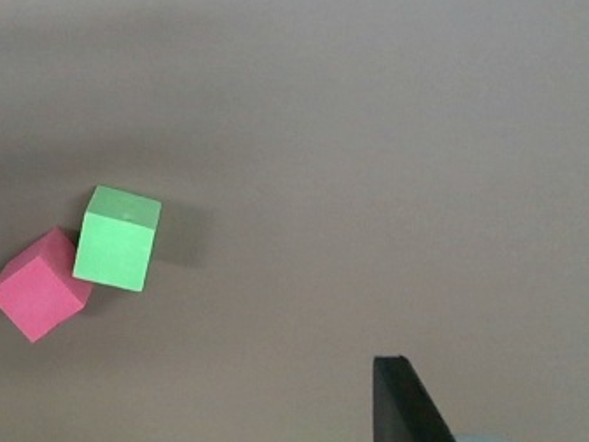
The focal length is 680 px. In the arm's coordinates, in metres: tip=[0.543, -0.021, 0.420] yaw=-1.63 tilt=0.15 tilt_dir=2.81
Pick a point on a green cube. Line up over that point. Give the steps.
Green cube: pixel (120, 220)
Where the gripper would land: (221, 63)
Gap right in the image ≈ -0.083 m
Gap up in the image ≈ -0.117 m
Image right, in the arm's axes = (cos(yaw), sin(yaw)) = (cos(-1.63), sin(-1.63)) = (-0.059, -0.998)
Image up, in the arm's axes = (-sin(yaw), cos(yaw)) = (0.998, -0.059)
Move = gap right × image right + gap up × image up = -0.083 × (-0.059, -0.998) + (-0.117) × (0.998, -0.059) = (-0.112, 0.090) m
Goal = tip + move = (0.543, -0.021) + (-0.112, 0.090) = (0.431, 0.069) m
Length of the move = √((-0.112)² + 0.090²) = 0.144 m
Lined up already (within 0.02 m)? 0.144 ≥ 0.02, so no
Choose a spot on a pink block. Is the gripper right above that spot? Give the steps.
Pink block: pixel (37, 293)
Where the gripper would land: (221, 63)
Gap right in the image ≈ -0.155 m
Gap up in the image ≈ -0.184 m
Image right, in the arm's axes = (cos(yaw), sin(yaw)) = (cos(-1.63), sin(-1.63)) = (-0.059, -0.998)
Image up, in the arm's axes = (-sin(yaw), cos(yaw)) = (0.998, -0.059)
Move = gap right × image right + gap up × image up = -0.155 × (-0.059, -0.998) + (-0.184) × (0.998, -0.059) = (-0.174, 0.166) m
Goal = tip + move = (0.543, -0.021) + (-0.174, 0.166) = (0.369, 0.145) m
Length of the move = √((-0.174)² + 0.166²) = 0.240 m
Lined up (within 0.02 m)? 0.240 ≥ 0.02, so no
